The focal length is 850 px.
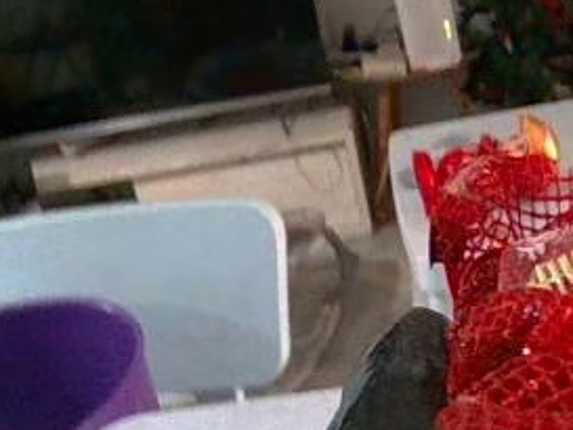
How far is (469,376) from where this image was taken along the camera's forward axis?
0.066 meters

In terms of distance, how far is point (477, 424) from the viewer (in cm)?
6.0

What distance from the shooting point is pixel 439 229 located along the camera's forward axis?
0.098 m

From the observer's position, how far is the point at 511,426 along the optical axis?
0.059 m

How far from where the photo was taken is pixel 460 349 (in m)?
0.068

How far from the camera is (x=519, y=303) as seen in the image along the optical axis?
0.068 meters

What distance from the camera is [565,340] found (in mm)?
65

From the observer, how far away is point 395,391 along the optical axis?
6.8 cm

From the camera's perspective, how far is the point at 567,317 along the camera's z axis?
66mm

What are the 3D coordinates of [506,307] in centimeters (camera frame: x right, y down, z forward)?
(1.8, 0.8, 6.8)
